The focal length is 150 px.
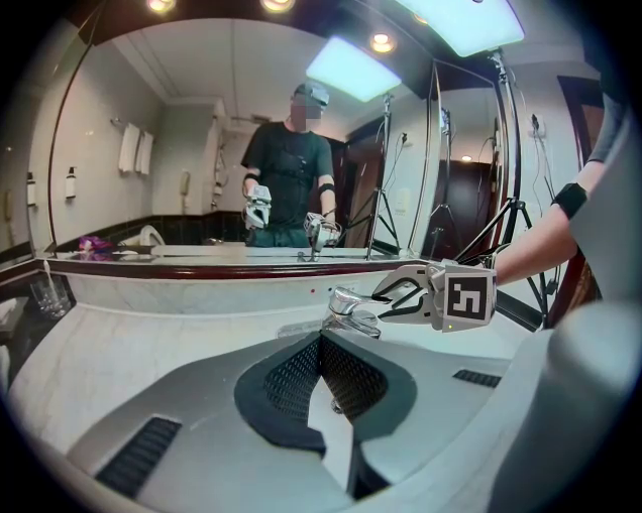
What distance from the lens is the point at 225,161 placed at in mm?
1599

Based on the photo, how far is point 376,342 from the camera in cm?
9.0

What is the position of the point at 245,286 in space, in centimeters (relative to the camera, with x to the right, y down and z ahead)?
(-17.2, 7.0, 32.5)

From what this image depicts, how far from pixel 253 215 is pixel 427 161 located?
3.484ft

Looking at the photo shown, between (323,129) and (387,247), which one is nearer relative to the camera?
(387,247)

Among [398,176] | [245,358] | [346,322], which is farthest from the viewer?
[398,176]

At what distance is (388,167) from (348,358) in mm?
1279

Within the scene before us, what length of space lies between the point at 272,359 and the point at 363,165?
1891 millimetres

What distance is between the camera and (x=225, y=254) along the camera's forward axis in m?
0.70

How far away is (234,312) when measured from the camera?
333 mm

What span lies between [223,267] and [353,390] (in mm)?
325

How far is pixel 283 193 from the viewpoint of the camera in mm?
811

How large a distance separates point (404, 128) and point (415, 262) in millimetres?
1059

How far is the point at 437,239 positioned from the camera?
76.0 cm

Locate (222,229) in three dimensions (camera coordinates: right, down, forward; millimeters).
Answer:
(-1377, -378, 1889)

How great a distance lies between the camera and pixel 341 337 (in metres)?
0.10

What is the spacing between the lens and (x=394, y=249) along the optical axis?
1.01m

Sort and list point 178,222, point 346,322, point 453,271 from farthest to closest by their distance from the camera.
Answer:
point 178,222 → point 346,322 → point 453,271

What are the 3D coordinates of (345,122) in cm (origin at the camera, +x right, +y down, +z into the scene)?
(30.1, -160.5, 144.5)

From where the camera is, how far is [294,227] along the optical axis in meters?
0.92

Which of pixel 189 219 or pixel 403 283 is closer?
pixel 403 283

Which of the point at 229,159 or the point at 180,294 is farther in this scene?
the point at 229,159

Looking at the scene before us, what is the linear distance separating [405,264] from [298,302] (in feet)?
1.41
